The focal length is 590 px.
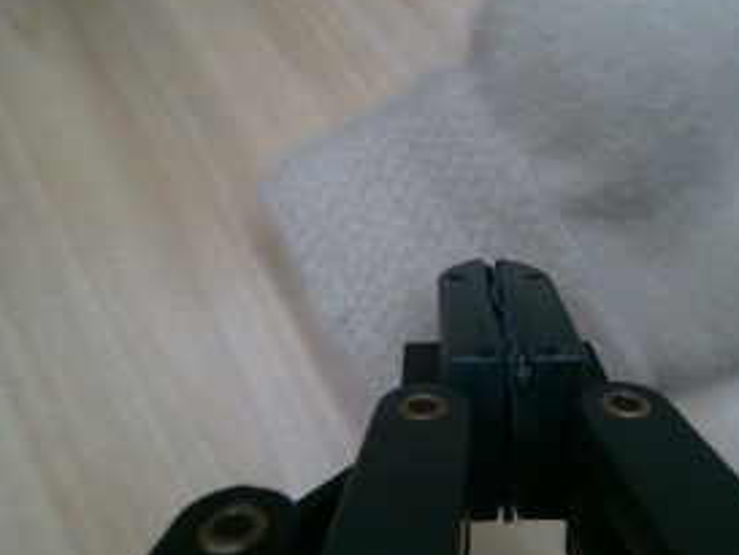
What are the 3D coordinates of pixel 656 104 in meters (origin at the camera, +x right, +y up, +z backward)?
(0.066, 0.040, -0.127)

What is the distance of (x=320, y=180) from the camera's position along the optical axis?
0.118m

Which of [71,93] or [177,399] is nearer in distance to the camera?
[177,399]

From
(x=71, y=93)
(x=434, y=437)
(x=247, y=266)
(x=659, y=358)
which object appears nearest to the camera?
(x=434, y=437)

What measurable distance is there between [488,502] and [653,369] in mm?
57

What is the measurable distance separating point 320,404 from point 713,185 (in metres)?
0.097

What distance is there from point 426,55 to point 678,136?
6.2 cm

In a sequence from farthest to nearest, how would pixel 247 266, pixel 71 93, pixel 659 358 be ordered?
1. pixel 71 93
2. pixel 247 266
3. pixel 659 358

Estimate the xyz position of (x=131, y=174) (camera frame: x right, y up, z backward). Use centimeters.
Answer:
(-5.7, 2.5, -14.8)

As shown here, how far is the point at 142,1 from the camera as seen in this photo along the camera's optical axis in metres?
0.162

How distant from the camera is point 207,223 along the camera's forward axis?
141 millimetres

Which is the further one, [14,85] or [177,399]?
[14,85]

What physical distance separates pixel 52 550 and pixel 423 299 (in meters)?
0.093

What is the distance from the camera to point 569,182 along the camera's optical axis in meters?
0.115

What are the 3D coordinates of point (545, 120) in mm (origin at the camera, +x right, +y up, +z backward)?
(37, 33, -120)

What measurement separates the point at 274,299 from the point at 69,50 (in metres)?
0.091

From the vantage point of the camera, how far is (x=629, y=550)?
0.054 m

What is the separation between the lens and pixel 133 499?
12.8 centimetres

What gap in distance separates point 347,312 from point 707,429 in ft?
0.244

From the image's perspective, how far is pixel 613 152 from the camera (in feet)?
0.413

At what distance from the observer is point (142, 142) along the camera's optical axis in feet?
0.493

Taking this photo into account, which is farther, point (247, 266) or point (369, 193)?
point (247, 266)

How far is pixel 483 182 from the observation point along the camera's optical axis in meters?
0.112
